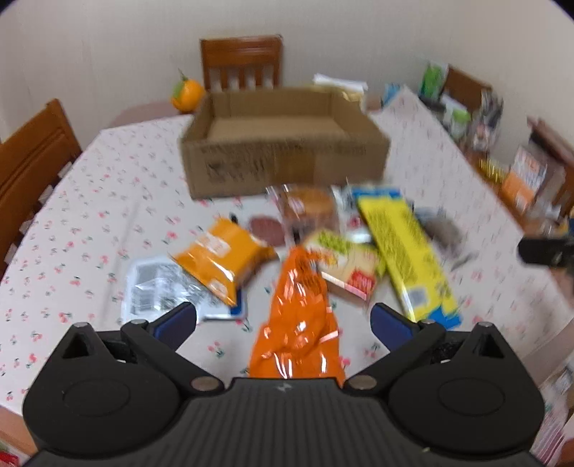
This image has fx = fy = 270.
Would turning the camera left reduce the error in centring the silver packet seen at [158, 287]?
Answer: yes
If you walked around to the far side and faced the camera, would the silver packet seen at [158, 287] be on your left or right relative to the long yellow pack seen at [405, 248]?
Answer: right
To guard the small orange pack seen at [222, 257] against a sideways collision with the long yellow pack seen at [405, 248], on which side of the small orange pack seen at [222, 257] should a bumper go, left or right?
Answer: right
